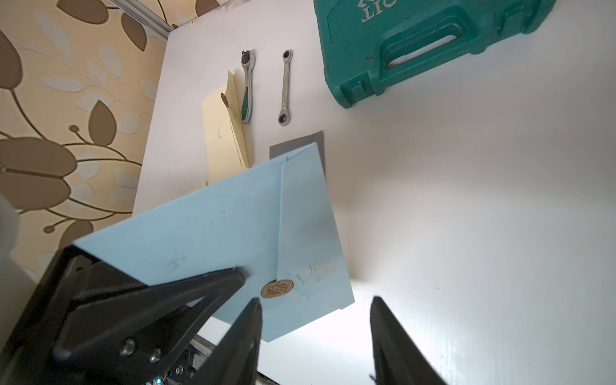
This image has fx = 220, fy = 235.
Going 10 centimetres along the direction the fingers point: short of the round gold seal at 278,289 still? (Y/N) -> N.
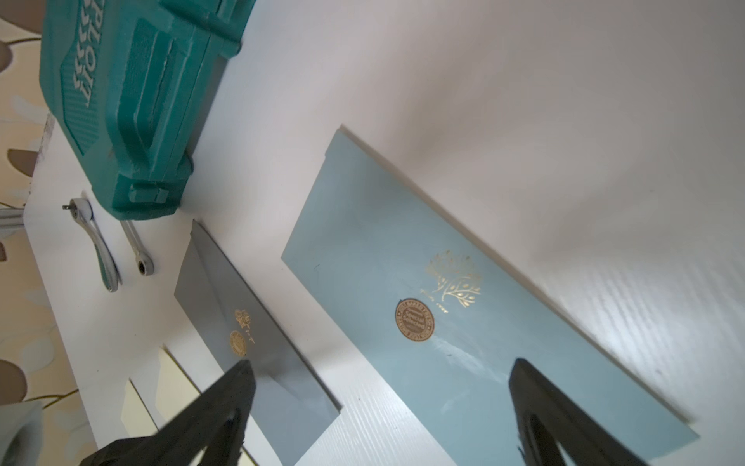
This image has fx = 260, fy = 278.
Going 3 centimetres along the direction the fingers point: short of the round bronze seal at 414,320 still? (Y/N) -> Y.
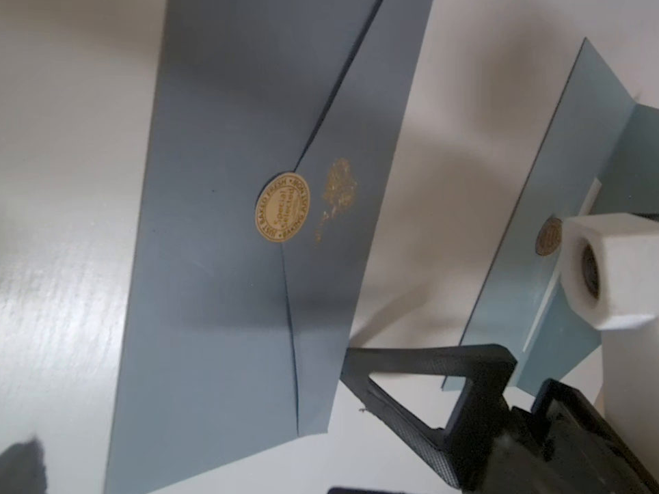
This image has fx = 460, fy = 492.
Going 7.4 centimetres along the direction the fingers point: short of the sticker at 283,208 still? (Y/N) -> Y.
